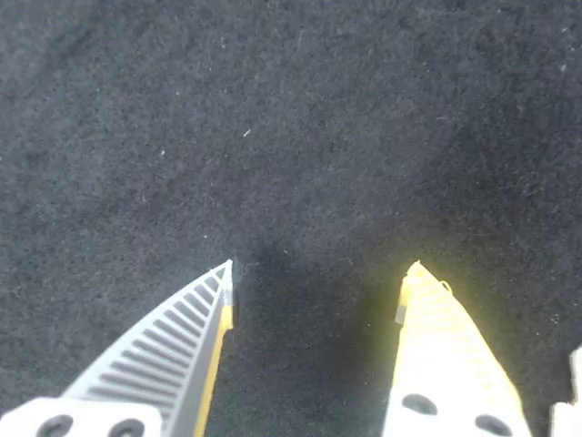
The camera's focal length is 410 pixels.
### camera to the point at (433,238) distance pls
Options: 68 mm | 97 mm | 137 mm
137 mm

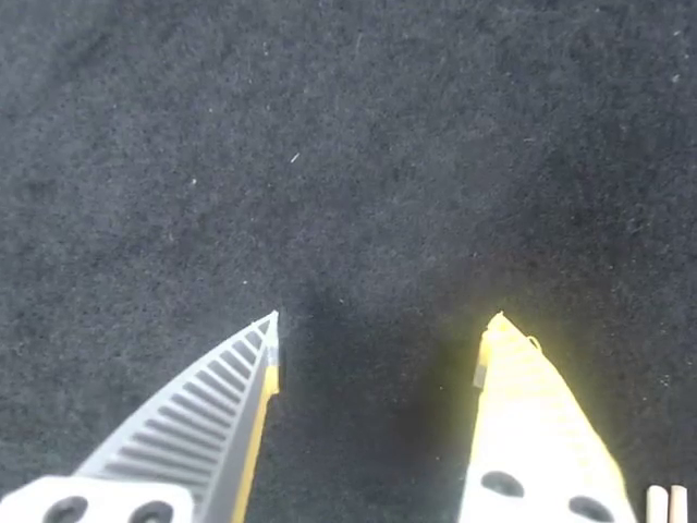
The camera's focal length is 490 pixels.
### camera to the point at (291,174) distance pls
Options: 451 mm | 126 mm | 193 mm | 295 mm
126 mm

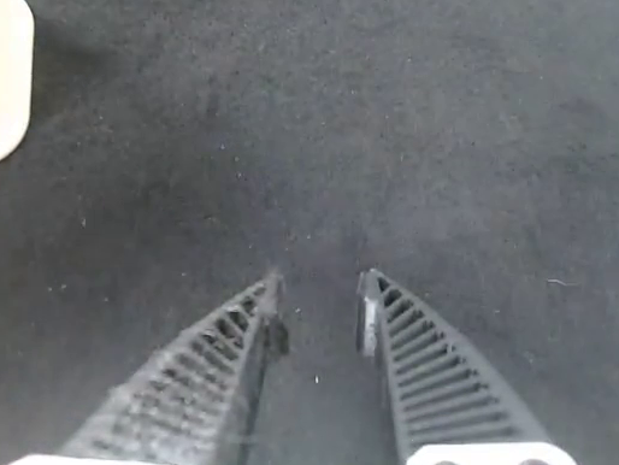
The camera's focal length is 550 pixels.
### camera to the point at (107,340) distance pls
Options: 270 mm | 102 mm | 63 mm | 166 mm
166 mm

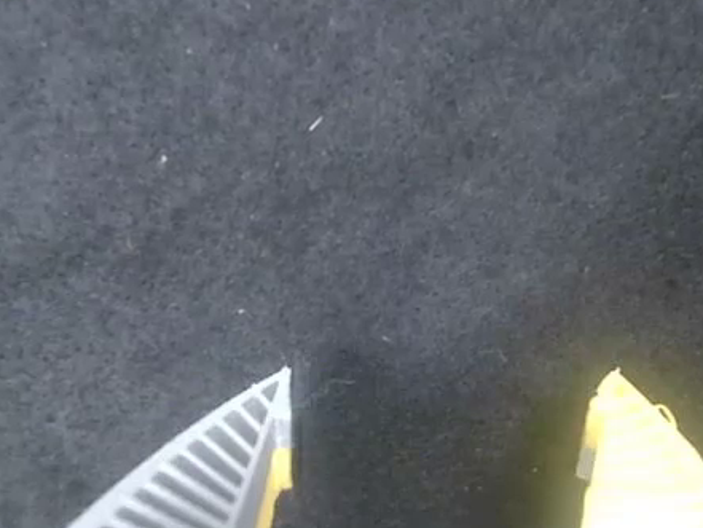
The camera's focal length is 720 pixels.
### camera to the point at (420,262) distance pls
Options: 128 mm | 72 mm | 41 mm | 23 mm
128 mm

